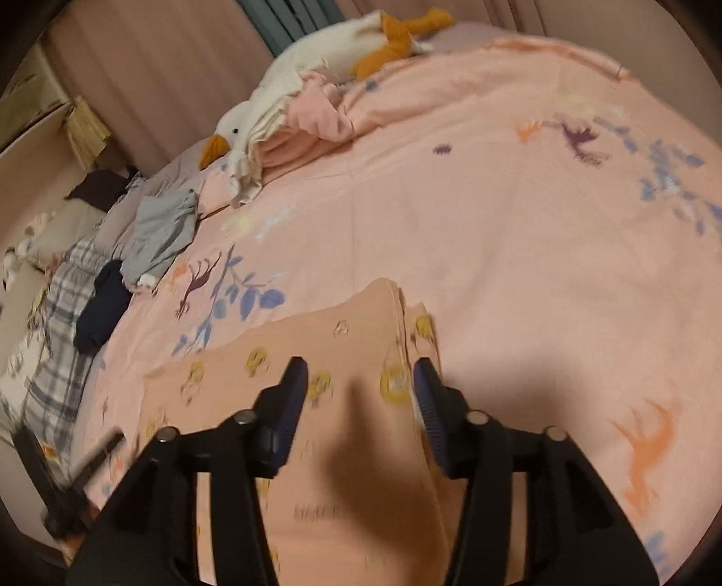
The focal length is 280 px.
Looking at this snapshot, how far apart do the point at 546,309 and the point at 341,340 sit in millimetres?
153

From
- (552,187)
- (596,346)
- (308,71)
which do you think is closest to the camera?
(596,346)

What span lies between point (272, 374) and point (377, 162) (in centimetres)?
30.0

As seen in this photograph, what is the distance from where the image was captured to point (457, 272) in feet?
0.670

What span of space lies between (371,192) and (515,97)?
1.011ft

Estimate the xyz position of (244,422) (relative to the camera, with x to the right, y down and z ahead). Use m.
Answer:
(-0.035, 0.039, 0.073)

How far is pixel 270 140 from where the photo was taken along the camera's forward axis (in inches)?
15.75

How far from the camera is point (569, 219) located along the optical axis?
0.587ft

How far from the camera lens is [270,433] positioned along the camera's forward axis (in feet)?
0.237

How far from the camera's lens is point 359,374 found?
0.190 meters

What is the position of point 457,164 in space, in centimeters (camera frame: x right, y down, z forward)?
(11.1, -14.9, 28.0)

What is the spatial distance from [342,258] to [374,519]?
225 mm

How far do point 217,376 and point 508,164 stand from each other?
38.4 centimetres

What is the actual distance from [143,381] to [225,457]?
0.416m

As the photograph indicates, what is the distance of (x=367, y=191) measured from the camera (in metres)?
0.320

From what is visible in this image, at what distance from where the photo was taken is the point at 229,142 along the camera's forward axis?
0.707m

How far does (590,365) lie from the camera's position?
12.2cm

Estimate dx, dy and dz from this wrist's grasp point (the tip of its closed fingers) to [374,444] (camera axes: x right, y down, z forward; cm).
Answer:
(0.7, 5.5, 2.4)

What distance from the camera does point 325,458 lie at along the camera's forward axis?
16.0cm

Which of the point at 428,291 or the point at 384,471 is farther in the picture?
the point at 428,291

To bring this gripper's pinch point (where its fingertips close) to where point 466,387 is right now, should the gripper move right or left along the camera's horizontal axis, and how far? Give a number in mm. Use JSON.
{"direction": "right", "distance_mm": 64}

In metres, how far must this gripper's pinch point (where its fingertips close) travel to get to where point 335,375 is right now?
0.075

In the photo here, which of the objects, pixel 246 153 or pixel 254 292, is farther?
pixel 246 153

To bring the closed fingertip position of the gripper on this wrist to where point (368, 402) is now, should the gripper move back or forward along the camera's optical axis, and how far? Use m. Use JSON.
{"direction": "forward", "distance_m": 0.043}

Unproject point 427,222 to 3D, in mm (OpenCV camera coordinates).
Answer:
(63, -68, 249)

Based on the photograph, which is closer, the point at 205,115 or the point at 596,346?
the point at 596,346

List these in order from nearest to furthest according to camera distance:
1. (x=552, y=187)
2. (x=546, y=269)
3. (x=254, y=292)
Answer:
(x=546, y=269)
(x=552, y=187)
(x=254, y=292)
